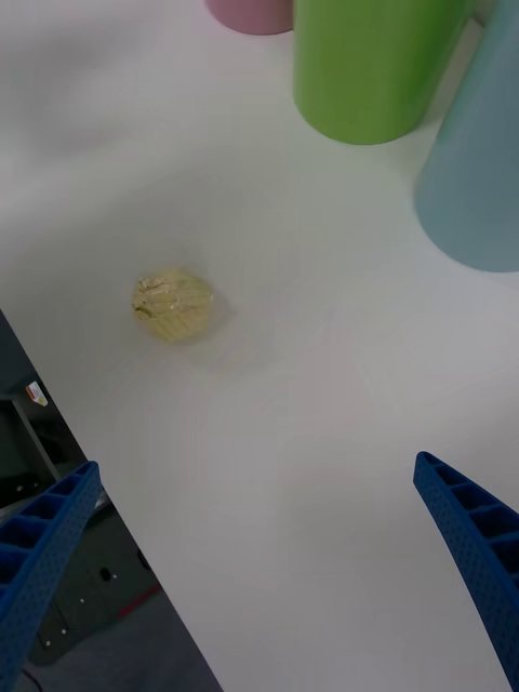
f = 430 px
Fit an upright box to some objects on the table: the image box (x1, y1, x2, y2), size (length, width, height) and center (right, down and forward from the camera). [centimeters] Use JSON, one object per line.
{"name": "gold foil ball", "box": [132, 268, 213, 342], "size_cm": [6.4, 5.0, 6.1], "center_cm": [-7.0, -3.1, 36.9]}

